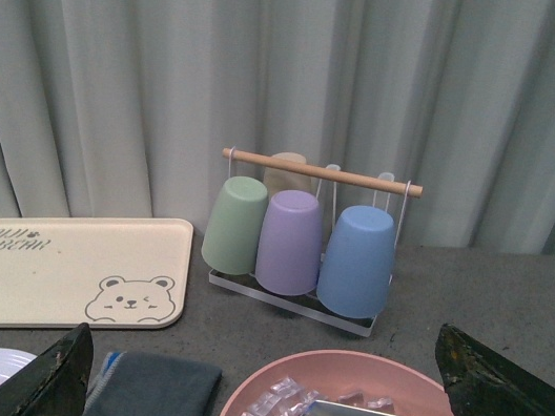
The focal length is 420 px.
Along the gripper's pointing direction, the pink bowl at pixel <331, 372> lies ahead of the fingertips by 0.172 m.
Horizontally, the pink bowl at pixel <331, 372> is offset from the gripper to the right.
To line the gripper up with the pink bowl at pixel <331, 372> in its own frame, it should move 0.084 m right and 0.201 m down.
